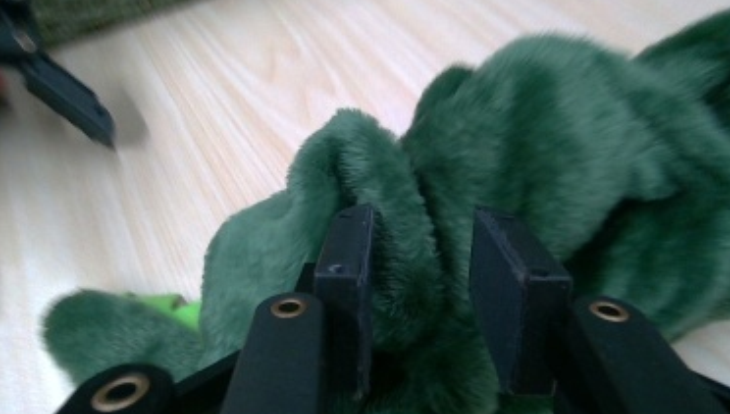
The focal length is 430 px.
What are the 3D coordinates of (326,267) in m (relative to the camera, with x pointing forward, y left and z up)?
(0.071, 0.006, -0.010)

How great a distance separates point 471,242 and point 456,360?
0.027 metres

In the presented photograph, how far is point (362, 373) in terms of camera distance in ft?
0.236

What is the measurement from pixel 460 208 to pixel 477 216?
0.028 metres

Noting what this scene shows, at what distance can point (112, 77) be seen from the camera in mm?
237

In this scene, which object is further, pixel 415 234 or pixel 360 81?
pixel 360 81

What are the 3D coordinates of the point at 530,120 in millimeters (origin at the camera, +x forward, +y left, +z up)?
(115, -46, 24)

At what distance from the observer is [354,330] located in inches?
2.76

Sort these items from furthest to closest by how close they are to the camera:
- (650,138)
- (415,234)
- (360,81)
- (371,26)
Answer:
(371,26) → (360,81) → (650,138) → (415,234)

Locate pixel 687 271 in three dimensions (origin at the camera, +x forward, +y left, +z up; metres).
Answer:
(0.109, -0.085, -0.017)

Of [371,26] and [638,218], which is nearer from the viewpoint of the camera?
[638,218]

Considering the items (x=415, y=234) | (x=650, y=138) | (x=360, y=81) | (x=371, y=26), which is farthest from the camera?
(x=371, y=26)

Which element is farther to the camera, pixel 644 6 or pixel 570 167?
pixel 644 6

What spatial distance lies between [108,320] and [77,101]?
105 mm

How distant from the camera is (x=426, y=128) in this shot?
124mm

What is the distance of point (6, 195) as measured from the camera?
197 millimetres

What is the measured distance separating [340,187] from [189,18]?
22.1cm

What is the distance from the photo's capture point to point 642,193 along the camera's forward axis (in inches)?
4.57

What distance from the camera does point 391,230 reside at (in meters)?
0.094

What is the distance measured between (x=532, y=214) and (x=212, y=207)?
0.431 ft

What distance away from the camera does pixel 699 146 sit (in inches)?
4.41

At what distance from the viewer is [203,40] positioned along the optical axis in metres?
0.249
